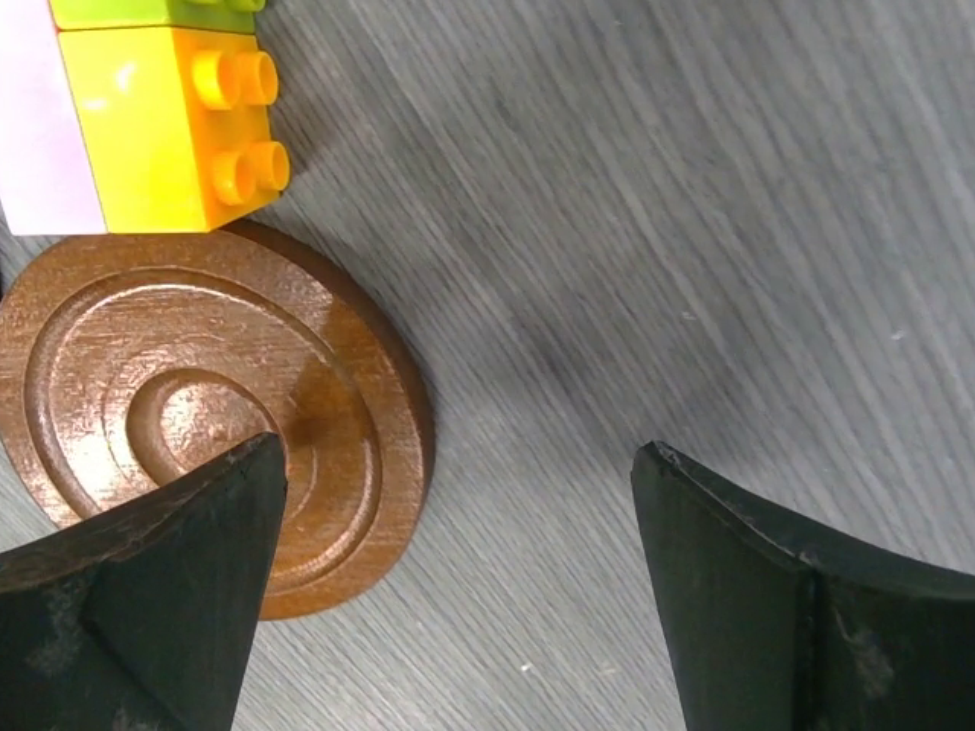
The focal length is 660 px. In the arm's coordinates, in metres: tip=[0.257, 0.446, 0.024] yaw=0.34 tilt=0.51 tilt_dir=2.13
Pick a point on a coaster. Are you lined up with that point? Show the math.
Coaster: at (189, 341)
Going straight down, the gripper lands at: (462, 433)
Gap right in the picture: about -0.061 m
Gap up in the picture: about 0.024 m
Picture right, in the arm's axes = (cos(yaw), sin(yaw)) = (cos(0.34), sin(0.34)) = (0.943, 0.333)
Picture up, in the arm's axes = (-sin(yaw), cos(yaw)) = (-0.333, 0.943)
Move = gap right * picture right + gap up * picture up = -0.061 * (0.943, 0.333) + 0.024 * (-0.333, 0.943) = (-0.066, 0.002) m
Goal = tip + move = (0.257, 0.446) + (-0.066, 0.002) = (0.191, 0.448) m
Length of the move = sqrt((-0.066)^2 + 0.002^2) = 0.066 m
Lined up (within 0.02 m)? 0.066 >= 0.02, so no
